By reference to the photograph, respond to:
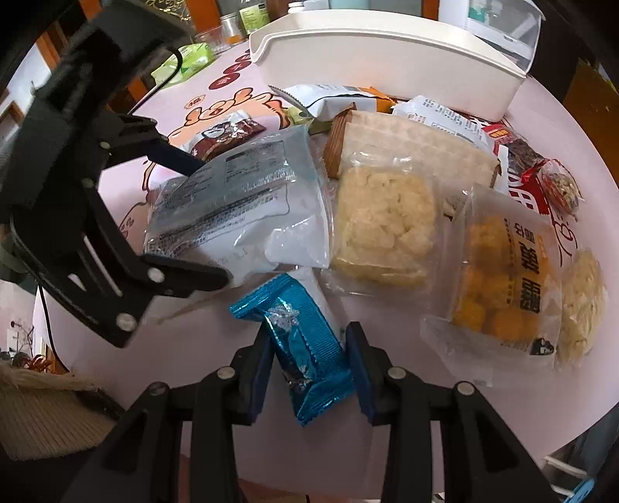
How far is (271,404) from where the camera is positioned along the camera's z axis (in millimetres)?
114

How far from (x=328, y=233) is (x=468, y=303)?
0.076 m

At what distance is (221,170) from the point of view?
141 millimetres

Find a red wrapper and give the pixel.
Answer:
[518,170]

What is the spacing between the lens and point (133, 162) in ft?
0.752

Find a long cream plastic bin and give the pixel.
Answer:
[386,58]

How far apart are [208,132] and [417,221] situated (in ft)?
0.665

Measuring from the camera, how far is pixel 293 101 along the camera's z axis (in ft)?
0.445

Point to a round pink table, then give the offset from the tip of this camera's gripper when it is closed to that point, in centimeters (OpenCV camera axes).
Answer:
(186, 356), offset (-8.1, 2.1, 0.0)

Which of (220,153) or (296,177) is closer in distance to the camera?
(296,177)

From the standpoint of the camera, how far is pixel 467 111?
0.585ft

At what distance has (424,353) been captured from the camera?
0.375ft

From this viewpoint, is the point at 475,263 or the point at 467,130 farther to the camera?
the point at 467,130

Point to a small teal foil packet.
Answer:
(302, 344)

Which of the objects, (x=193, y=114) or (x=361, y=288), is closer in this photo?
(x=361, y=288)

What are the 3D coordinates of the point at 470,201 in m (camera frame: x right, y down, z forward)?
(0.091, -0.037, 0.108)

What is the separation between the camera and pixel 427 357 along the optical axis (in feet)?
0.371

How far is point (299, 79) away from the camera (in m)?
0.196

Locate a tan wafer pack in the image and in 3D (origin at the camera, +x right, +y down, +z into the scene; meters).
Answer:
(417,147), at (0.069, -0.076, 0.127)

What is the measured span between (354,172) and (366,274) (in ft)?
0.200

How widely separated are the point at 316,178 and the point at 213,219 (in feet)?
0.204

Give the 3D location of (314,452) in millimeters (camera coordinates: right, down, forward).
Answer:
(3, 102, 101)
